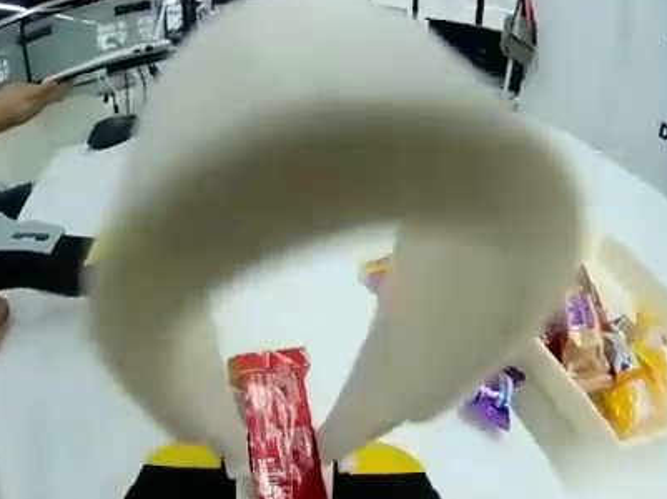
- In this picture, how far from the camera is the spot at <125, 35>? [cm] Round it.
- 417 cm
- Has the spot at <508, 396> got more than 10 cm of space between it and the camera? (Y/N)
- Y
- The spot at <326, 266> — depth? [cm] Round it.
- 24 cm
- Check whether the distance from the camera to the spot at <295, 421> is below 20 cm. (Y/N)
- Y
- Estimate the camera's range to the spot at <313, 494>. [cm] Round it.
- 9 cm
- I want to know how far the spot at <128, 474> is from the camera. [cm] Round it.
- 11 cm
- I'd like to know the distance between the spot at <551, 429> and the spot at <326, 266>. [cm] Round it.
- 18 cm
